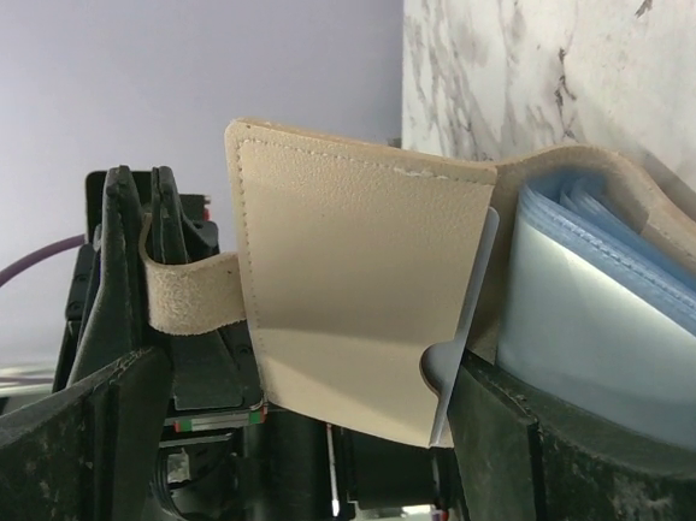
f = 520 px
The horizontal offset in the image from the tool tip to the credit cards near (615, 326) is 5.5 centimeters to the right.
